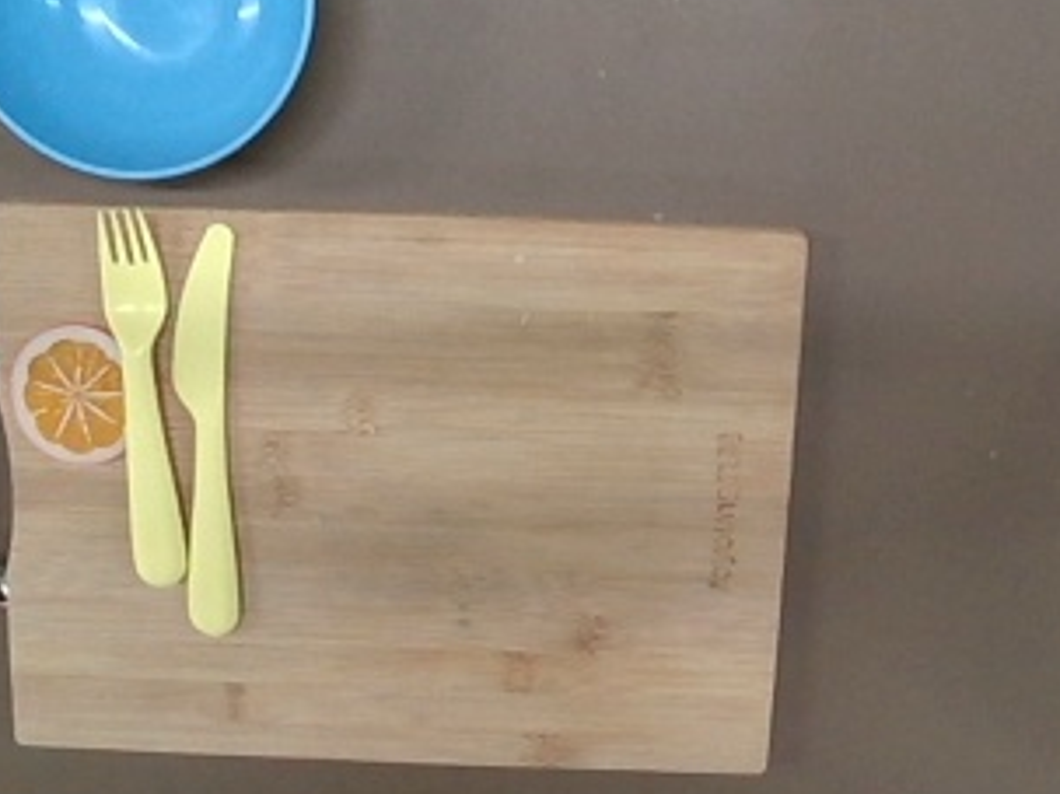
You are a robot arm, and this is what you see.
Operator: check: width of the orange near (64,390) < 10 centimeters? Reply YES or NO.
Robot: YES
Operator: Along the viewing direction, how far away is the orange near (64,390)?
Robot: 0.553 meters
